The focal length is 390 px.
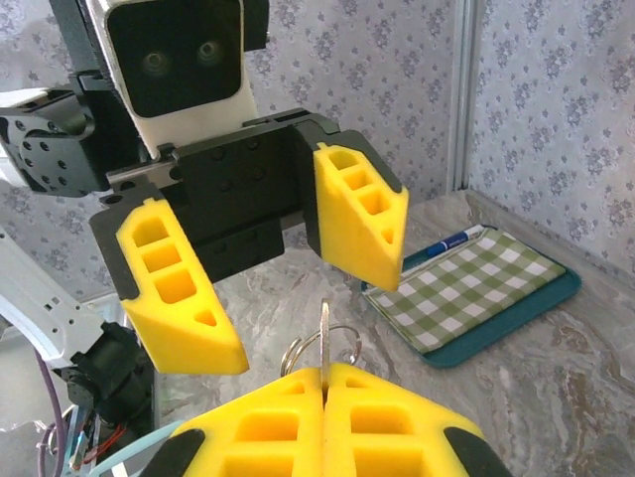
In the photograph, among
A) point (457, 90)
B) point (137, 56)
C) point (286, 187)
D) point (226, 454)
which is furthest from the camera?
point (457, 90)

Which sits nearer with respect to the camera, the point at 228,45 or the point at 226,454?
the point at 226,454

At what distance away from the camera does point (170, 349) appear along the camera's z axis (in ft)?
0.385

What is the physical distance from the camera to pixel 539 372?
510 millimetres

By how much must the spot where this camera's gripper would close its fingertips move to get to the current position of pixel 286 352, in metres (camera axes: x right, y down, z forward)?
(-0.051, 0.139, 0.504)

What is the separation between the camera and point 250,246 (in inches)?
7.56

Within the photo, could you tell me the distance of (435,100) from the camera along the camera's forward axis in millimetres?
836

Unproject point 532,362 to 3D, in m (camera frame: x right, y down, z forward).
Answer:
(0.290, 0.167, 0.522)

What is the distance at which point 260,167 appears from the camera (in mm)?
174

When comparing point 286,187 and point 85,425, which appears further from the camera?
point 85,425

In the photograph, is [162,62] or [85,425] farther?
[85,425]

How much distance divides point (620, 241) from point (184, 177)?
70.6 cm

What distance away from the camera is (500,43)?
2.365 feet

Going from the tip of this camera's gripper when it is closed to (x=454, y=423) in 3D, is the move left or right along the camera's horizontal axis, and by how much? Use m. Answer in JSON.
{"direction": "right", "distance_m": 0.021}

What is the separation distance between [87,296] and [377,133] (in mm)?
686

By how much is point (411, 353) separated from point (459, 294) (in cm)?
13.9

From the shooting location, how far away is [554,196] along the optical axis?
71.1cm

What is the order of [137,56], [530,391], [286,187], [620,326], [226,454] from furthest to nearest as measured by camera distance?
1. [620,326]
2. [530,391]
3. [286,187]
4. [137,56]
5. [226,454]

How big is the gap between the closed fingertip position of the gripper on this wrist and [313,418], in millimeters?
28

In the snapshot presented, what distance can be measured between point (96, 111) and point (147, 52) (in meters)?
0.122

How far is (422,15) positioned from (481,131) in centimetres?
27.3

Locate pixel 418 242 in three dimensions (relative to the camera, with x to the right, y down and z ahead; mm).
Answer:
(198, 8, 771)

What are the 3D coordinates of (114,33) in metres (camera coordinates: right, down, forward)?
(-0.061, -0.061, 0.114)

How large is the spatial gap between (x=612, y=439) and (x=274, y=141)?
0.512 m

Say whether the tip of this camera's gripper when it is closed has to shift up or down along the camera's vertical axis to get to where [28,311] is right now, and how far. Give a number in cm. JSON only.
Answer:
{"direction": "down", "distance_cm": 4.2}

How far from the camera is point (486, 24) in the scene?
73.7 centimetres

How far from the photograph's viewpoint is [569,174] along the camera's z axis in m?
0.668
